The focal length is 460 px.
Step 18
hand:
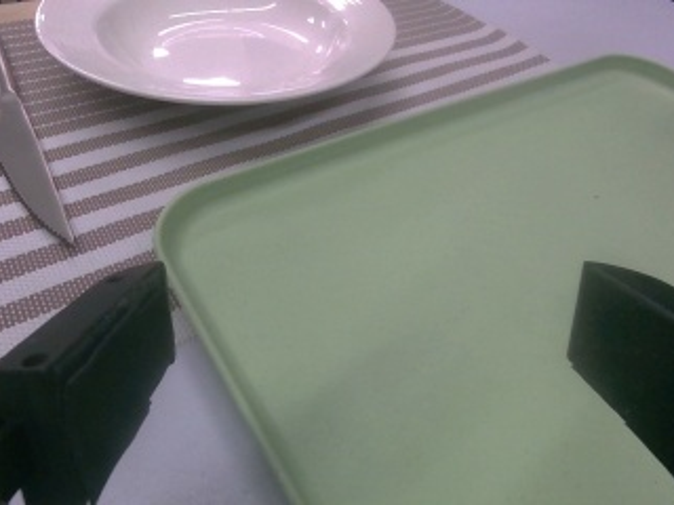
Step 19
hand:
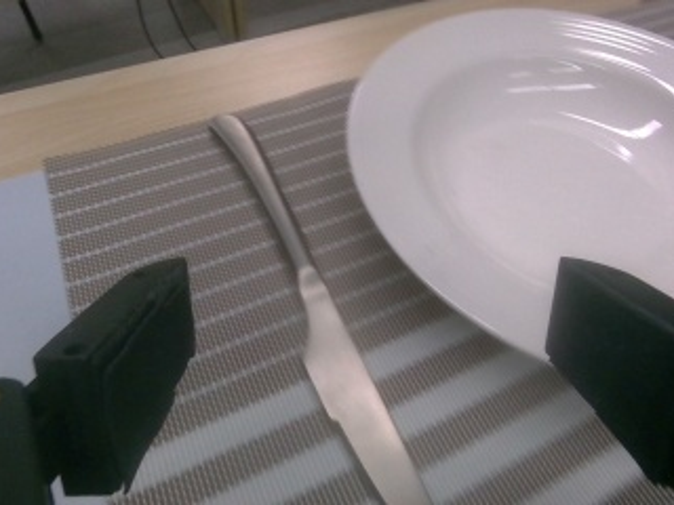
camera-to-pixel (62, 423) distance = 6.0 centimetres
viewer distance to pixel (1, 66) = 101.1 centimetres
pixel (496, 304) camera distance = 15.7 centimetres
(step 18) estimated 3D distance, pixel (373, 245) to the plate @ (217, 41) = 20.1 centimetres
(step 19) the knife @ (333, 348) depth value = 17.5 centimetres
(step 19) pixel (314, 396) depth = 16.5 centimetres
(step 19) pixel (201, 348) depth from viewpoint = 17.1 centimetres
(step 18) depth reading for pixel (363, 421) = 15.3 centimetres
